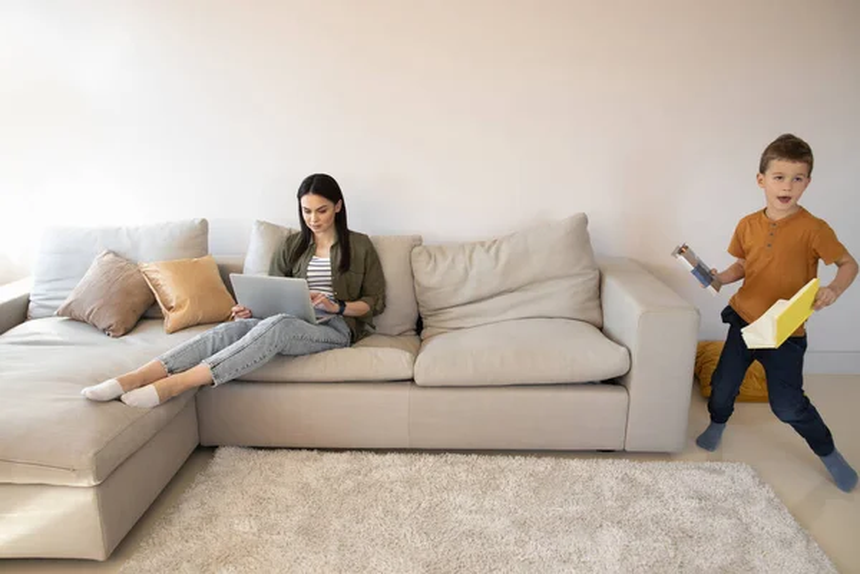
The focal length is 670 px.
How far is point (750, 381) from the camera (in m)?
3.256
